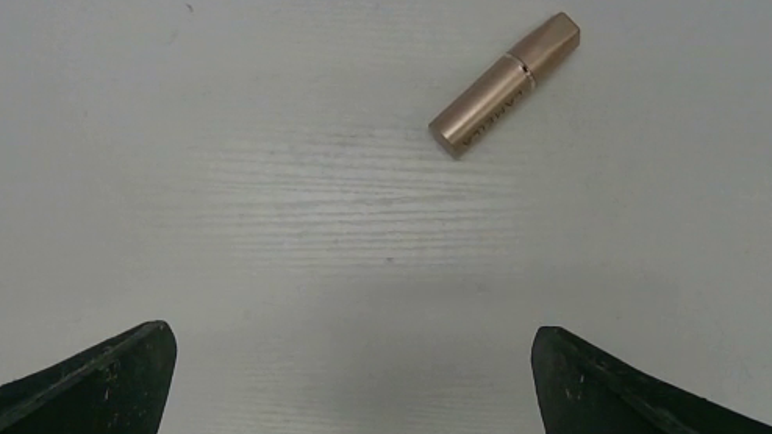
Test: the gold LAMEILA tube width greater than 1.6 inches? Return a boolean. Answer: False
how long is the thing, the gold LAMEILA tube
Roughly is fine. Answer: 3 inches
Give me the range from the camera to the gold LAMEILA tube. Roughly is fine. Answer: 11 inches
